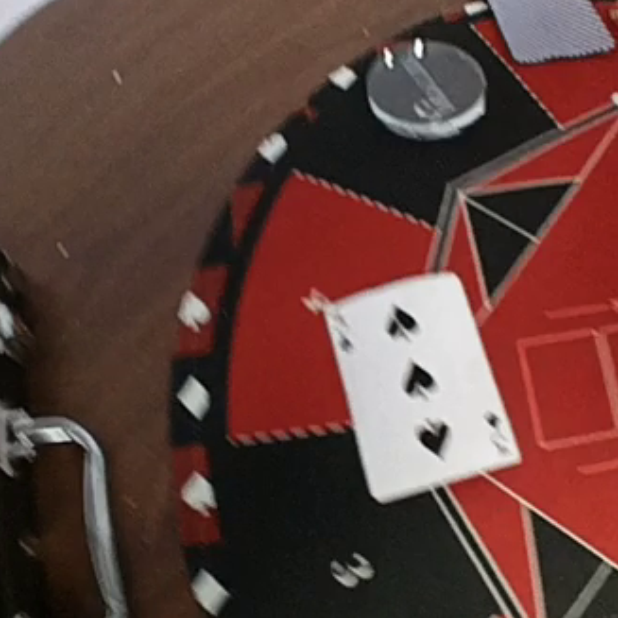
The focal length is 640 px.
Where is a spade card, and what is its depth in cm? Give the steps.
Pixel: (431, 422)
Endpoints: (388, 284), (447, 481)
Span in the image = √((447 − 388)² + (481 − 284)²) = 206 px
Real span ≈ 8.6 cm
Depth = focal length × real span / span in the image = 640 × 8.6 / 206 = 26.7 cm
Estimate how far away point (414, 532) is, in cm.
24.2
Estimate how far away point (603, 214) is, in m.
0.275
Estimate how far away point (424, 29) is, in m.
0.329
